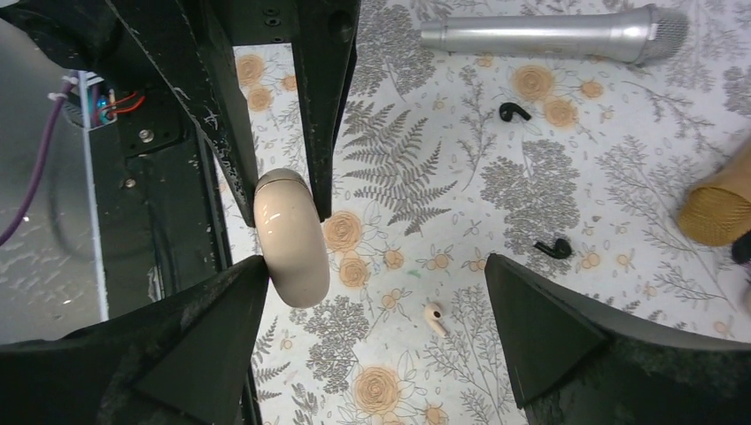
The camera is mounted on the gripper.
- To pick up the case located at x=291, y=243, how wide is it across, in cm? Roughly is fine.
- Just about 2 cm.
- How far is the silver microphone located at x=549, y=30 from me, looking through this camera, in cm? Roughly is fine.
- Roughly 35 cm from the viewpoint.
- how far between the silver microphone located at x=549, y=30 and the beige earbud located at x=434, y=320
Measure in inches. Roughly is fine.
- approx 11 in
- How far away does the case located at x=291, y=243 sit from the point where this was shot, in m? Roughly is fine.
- Roughly 0.13 m from the viewpoint.
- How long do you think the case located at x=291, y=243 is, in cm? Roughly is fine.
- I'd say 5 cm.
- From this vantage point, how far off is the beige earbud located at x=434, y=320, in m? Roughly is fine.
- It's roughly 0.33 m from the lens.
